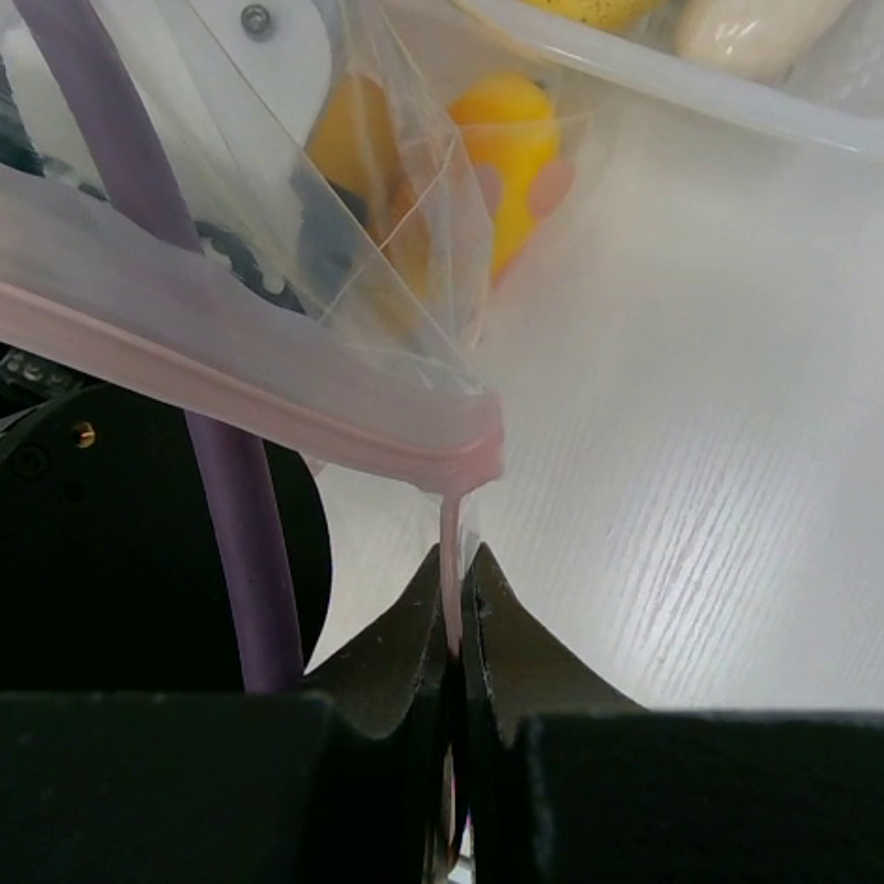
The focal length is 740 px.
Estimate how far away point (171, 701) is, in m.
0.03
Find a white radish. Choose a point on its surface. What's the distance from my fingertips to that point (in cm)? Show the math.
Where the fingertips would meet: pixel (459, 555), depth ≈ 14.9 cm
White radish: pixel (750, 38), depth ≈ 28.1 cm
Ahead = object depth − fingertip depth = 28.1 − 14.9 = 13.2 cm
Right of the fingertips ≈ 10.9 cm
Down from the fingertips ≈ -18.2 cm
Distance = √(ahead² + right² + down²) = √(13.2² + 10.9² + (-18.2)²) = 25.0 cm
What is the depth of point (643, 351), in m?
0.34
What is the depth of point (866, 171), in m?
0.33
